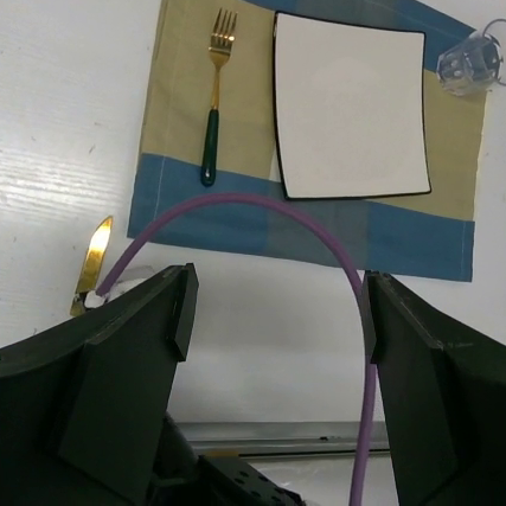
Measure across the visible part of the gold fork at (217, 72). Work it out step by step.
Physical size: about 19.4 cm
Opposite edges: (202, 182), (226, 10)
Size in the image = sqrt((226 - 202)^2 + (182 - 10)^2) = 174 px
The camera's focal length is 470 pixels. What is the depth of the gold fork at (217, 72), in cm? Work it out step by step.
Depth = focal length * physical size / size in the image = 470 * 19.4 / 174 = 52.4 cm
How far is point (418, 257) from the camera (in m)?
0.627
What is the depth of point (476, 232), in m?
0.681
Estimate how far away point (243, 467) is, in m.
0.298
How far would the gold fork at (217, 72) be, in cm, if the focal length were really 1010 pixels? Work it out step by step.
Depth = focal length * physical size / size in the image = 1010 * 19.4 / 174 = 112.6 cm
